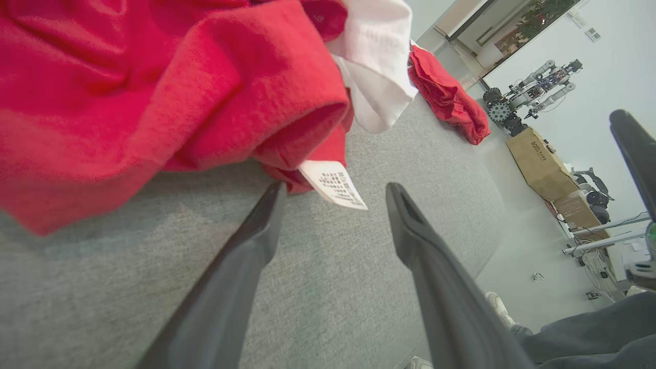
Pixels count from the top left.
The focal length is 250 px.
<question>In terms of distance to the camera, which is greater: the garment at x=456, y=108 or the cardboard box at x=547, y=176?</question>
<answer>The cardboard box, I'd say.</answer>
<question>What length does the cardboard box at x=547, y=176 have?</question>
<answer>Best guess, 0.651 m.</answer>
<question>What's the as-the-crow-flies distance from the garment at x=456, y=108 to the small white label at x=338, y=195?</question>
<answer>About 0.316 m, straight-line.</answer>
